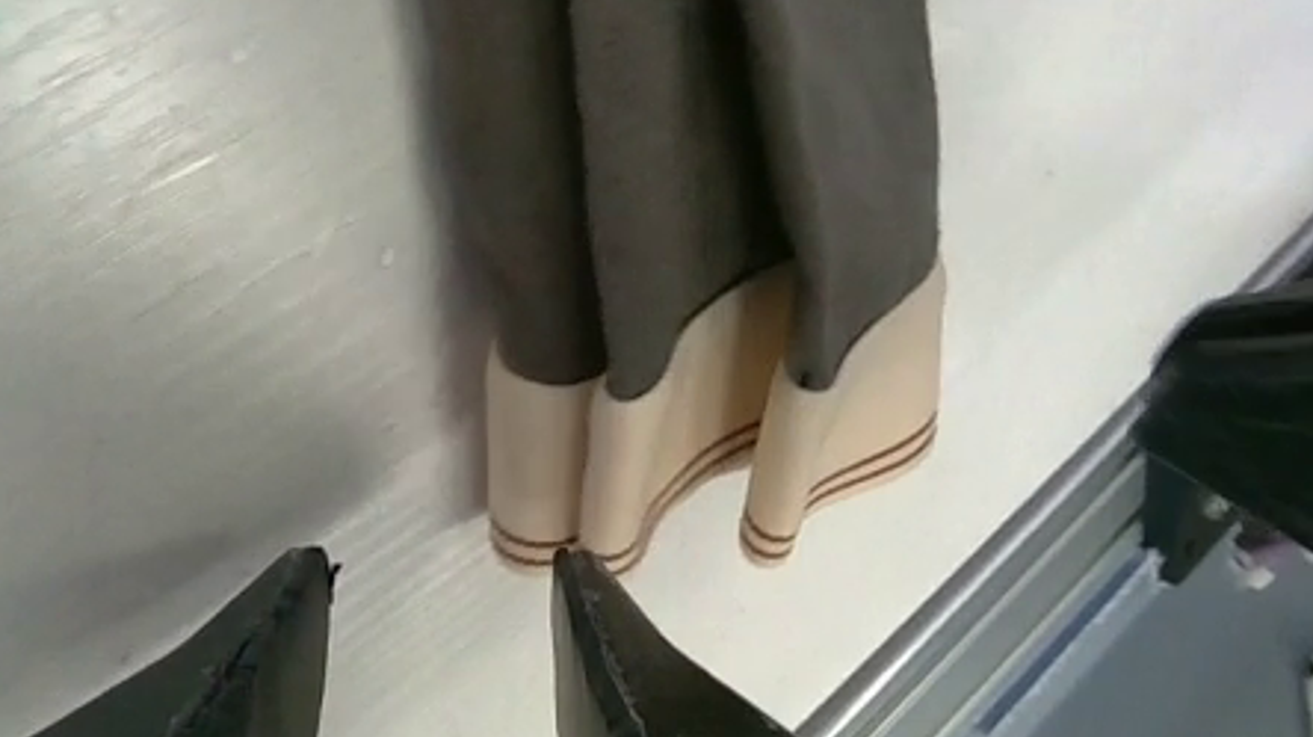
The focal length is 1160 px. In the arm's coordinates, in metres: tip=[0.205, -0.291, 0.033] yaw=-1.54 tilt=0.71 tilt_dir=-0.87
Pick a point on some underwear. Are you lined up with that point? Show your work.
Underwear: at (702, 10)
Where the gripper would land if lowered vertically: (357, 487)
Gap right in the picture ≈ 0.038 m
Gap up in the picture ≈ 0.067 m
Picture right, in the arm's axes = (cos(yaw), sin(yaw)) = (cos(-1.54), sin(-1.54)) = (0.031, -1.000)
Picture up, in the arm's axes = (-sin(yaw), cos(yaw)) = (1.000, 0.031)
Move = gap right × picture right + gap up × picture up = 0.038 × (0.031, -1.000) + 0.067 × (1.000, 0.031) = (0.068, -0.036) m
Goal = tip + move = (0.205, -0.291) + (0.068, -0.036) = (0.273, -0.327) m
Distance to move = √(0.068² + (-0.036)²) = 0.077 m
Lined up (within 0.02 m)? 0.077 ≥ 0.02, so no
